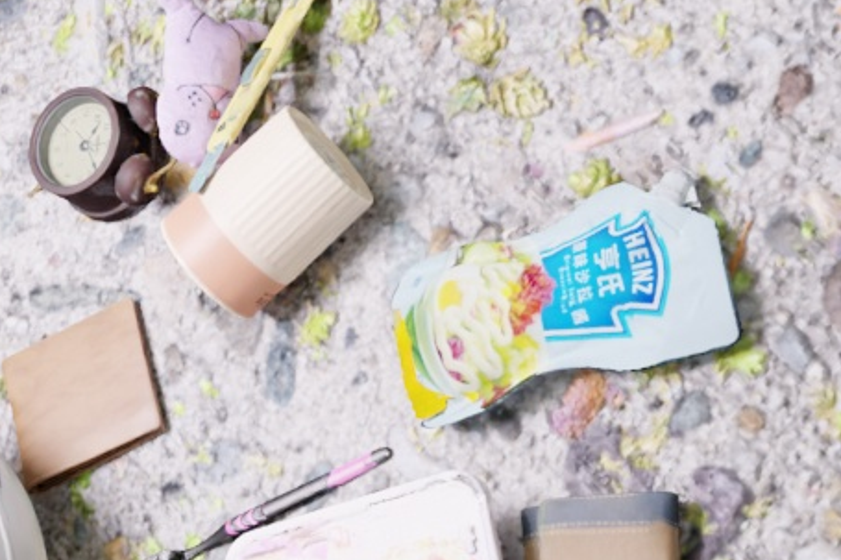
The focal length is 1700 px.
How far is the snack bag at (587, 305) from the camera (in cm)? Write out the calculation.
Edge pixels: (396, 345), (724, 252)
Physical span ≈ 19.0 cm
Span in the image = √((724 - 396)² + (345 - 252)²) = 341 px
Depth = focal length × physical span / span in the image = 1700 × 19.0 / 341 = 94.7 cm
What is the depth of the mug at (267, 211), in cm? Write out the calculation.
Edge pixels: (192, 280), (339, 149)
Physical span ≈ 12.2 cm
Span in the image = √((339 - 192)² + (280 - 149)²) = 197 px
Depth = focal length × physical span / span in the image = 1700 × 12.2 / 197 = 105.3 cm
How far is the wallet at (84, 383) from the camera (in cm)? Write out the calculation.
Edge pixels: (135, 301), (32, 491)
Physical span ≈ 14.5 cm
Span in the image = √((135 - 32)² + (491 - 301)²) = 216 px
Depth = focal length × physical span / span in the image = 1700 × 14.5 / 216 = 114.1 cm
